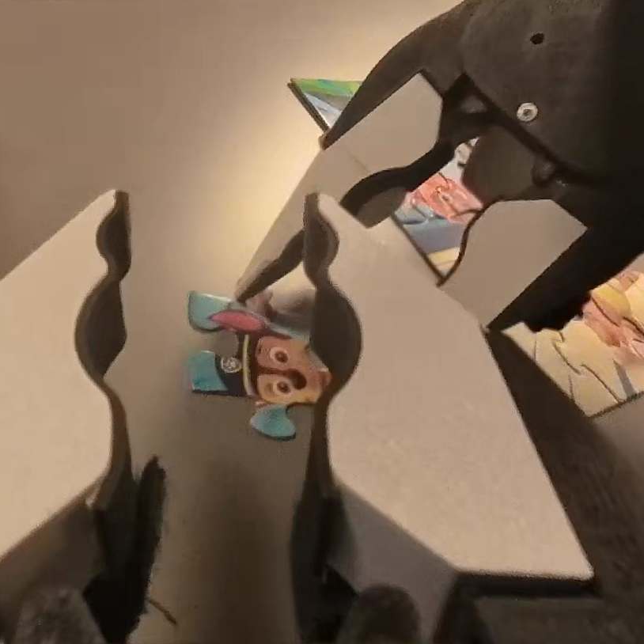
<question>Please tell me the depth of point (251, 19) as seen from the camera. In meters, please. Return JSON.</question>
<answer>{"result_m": 0.392}</answer>
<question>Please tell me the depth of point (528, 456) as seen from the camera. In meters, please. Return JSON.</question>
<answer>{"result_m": 0.082}</answer>
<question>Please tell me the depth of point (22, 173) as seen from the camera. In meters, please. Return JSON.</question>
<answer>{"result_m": 0.231}</answer>
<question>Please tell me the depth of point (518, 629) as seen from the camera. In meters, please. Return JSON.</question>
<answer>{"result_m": 0.065}</answer>
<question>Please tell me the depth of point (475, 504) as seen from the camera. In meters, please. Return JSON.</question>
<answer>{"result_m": 0.075}</answer>
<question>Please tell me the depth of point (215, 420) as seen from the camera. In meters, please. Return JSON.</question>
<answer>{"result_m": 0.210}</answer>
